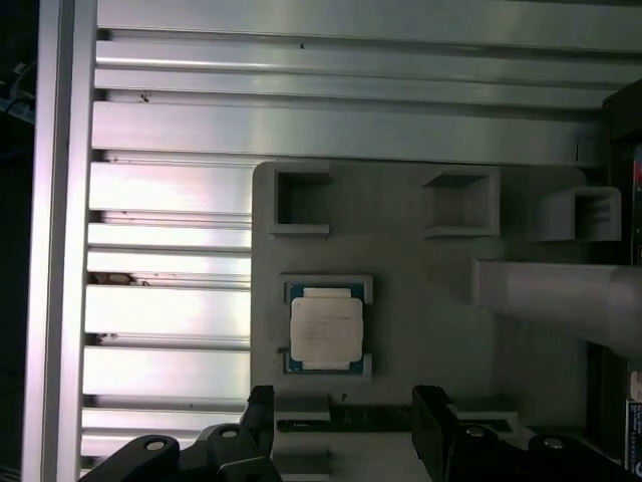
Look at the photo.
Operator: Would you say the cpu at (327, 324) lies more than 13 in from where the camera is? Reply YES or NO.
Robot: NO
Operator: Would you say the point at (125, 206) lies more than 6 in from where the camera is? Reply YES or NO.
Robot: YES
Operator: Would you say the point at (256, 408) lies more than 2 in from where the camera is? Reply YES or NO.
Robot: YES
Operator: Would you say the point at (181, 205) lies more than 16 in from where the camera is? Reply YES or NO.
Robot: NO
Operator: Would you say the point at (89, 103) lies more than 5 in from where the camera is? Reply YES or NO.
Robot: YES
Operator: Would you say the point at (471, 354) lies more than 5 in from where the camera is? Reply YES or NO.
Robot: YES
